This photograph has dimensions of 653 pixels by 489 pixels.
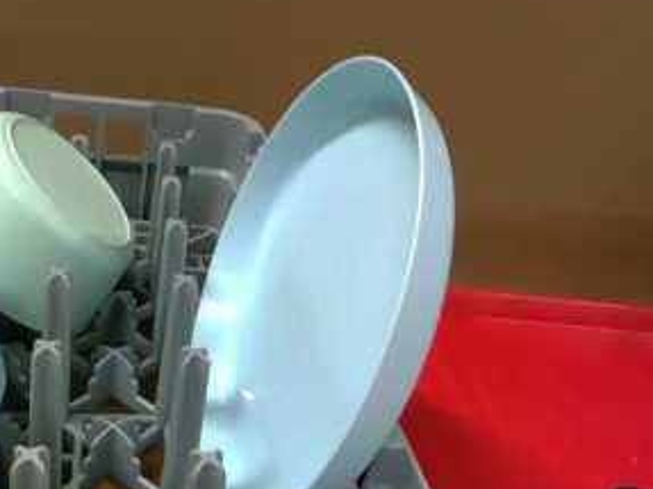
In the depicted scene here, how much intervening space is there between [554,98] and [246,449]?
0.486 metres

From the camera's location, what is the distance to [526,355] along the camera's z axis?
0.479 m

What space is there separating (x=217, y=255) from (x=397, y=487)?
0.168 metres

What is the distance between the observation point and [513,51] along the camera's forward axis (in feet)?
2.131

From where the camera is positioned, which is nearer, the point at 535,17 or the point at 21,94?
the point at 21,94

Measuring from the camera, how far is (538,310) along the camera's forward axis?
521mm

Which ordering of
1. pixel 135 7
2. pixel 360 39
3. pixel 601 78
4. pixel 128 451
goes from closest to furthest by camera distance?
1. pixel 128 451
2. pixel 135 7
3. pixel 360 39
4. pixel 601 78

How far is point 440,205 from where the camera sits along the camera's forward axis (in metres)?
0.220

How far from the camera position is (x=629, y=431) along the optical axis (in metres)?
0.432

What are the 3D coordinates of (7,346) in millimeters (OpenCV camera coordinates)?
(-149, 48, 328)

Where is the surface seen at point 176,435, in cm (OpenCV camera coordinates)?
(-5.7, 7.2, 27.0)

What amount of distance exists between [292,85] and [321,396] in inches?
15.49

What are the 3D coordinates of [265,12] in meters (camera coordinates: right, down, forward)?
(-0.050, -0.182, 0.583)

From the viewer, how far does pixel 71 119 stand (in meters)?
0.471

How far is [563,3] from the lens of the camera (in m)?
0.640

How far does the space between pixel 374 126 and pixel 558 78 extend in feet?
1.385

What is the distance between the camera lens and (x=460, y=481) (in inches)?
14.34

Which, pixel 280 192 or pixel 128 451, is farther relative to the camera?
pixel 280 192

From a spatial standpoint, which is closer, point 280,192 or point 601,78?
point 280,192

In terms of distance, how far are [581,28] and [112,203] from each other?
45.5 cm

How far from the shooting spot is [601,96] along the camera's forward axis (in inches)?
27.16

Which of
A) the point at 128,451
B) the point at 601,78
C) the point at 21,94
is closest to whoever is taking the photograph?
the point at 128,451

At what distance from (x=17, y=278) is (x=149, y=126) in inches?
7.70
